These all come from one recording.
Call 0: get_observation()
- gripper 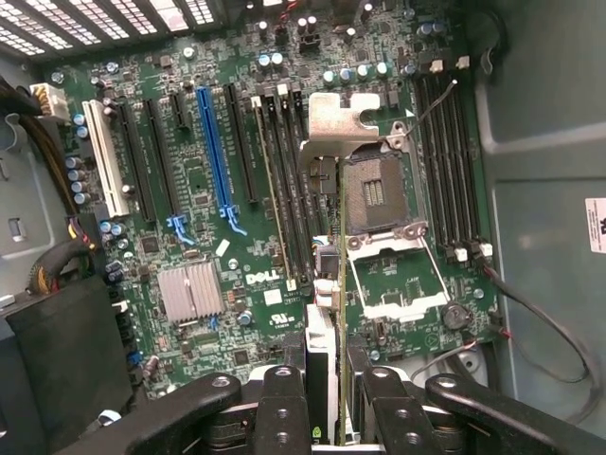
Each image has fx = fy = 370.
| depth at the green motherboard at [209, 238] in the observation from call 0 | 29.6 centimeters. |
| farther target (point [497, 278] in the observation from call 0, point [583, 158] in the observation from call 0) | Point [497, 278] in the observation from call 0. |
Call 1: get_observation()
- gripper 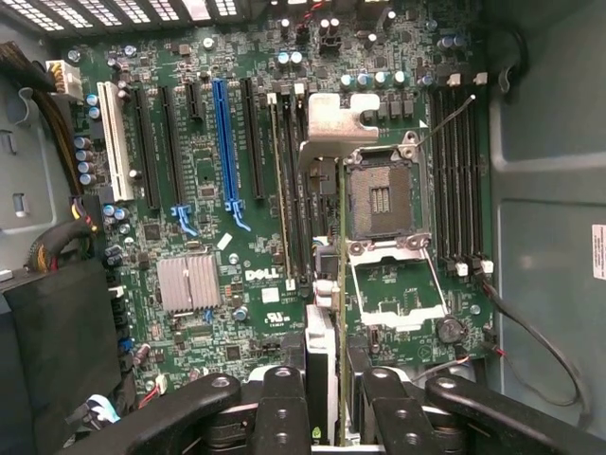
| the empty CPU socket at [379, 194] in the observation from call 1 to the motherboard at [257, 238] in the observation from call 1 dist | 10.2 centimeters. |
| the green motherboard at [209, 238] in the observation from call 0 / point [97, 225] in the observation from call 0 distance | 8.7 centimeters. |
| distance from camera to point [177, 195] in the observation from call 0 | 29.1 centimeters. |
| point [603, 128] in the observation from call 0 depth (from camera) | 18.7 centimeters. |
